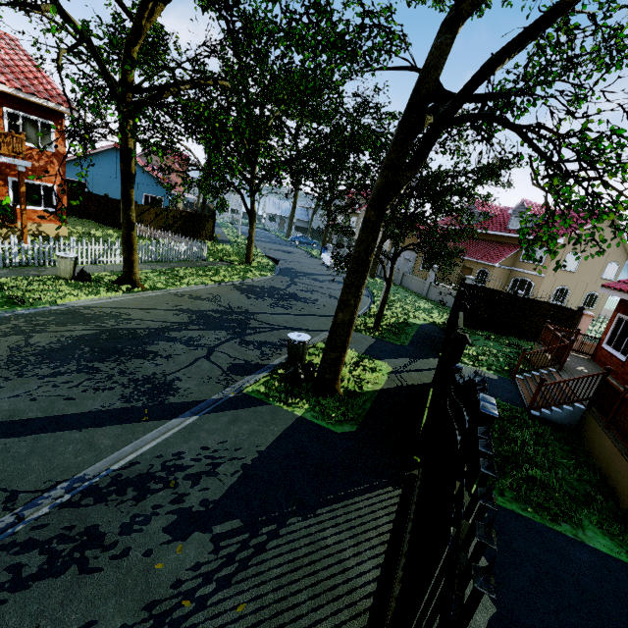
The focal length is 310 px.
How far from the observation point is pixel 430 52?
5.75 m

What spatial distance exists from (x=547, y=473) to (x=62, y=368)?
33.9 feet

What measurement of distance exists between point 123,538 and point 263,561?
173 centimetres

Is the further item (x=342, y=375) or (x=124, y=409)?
(x=342, y=375)

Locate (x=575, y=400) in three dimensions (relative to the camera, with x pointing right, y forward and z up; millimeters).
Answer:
(6806, 8172, -2260)

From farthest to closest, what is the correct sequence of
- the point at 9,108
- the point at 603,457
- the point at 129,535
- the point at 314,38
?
the point at 9,108 > the point at 314,38 > the point at 603,457 > the point at 129,535

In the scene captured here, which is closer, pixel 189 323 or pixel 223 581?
pixel 223 581

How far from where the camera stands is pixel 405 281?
27.9 meters

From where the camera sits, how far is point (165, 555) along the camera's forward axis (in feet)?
12.1

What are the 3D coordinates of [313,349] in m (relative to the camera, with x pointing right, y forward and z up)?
(-0.02, 10.66, -1.22)

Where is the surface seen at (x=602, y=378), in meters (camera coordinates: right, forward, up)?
(7.21, 7.84, -1.60)

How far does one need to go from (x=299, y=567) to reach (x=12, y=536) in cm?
338

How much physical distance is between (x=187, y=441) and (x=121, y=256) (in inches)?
574

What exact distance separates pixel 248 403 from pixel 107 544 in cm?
348

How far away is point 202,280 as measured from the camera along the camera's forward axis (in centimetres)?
1612

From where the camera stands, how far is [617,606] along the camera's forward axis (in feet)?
13.3

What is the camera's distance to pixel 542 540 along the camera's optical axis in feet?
15.8

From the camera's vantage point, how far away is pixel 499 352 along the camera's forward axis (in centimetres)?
1398

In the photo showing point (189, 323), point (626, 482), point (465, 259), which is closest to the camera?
point (626, 482)

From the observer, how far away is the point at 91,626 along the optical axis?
2.99 m

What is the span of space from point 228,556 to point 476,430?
3412 millimetres

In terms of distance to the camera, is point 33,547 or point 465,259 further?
point 465,259

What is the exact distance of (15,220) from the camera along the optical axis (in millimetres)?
14336
